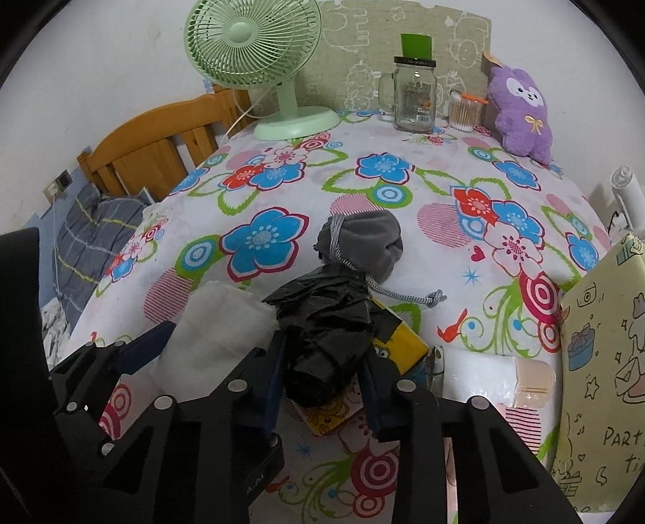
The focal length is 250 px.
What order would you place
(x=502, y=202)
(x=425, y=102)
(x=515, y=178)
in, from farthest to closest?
1. (x=425, y=102)
2. (x=515, y=178)
3. (x=502, y=202)

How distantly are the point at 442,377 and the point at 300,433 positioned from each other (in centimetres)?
8.5

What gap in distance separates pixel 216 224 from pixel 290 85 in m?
0.32

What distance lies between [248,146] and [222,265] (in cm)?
29.2

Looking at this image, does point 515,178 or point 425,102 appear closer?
point 515,178

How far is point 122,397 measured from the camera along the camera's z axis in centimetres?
13.9

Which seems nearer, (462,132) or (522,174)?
(522,174)

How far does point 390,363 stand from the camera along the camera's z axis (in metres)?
0.09

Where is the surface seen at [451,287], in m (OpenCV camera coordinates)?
(0.099, 0.008, 0.170)

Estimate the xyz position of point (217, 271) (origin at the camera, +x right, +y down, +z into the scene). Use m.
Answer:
(-0.092, -0.004, 0.209)

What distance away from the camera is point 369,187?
26.0 cm

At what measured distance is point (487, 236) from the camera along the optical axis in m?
0.20

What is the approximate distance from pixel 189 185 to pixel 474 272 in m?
0.40

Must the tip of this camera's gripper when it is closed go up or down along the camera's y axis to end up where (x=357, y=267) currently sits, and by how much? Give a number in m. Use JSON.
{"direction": "up", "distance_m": 0.042}

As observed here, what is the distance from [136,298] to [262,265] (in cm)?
14.2

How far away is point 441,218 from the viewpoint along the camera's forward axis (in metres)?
0.22

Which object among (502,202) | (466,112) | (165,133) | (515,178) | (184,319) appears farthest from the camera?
(165,133)

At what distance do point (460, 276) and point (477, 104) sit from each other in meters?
0.41

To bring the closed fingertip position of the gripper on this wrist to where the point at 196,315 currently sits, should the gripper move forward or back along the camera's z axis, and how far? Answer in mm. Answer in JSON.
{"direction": "forward", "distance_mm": 20}

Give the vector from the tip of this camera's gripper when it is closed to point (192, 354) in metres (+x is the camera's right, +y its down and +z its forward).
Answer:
(-0.082, 0.013, 0.007)

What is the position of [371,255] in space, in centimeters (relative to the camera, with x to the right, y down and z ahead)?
(3.2, -1.4, 15.6)

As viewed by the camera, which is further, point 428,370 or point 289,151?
point 289,151

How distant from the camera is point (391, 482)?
9.8 centimetres

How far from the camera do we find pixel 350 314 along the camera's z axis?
0.10 metres

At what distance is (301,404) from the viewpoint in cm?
9.8

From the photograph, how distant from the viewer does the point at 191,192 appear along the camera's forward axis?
1.041 feet

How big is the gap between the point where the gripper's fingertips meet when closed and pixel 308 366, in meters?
0.04
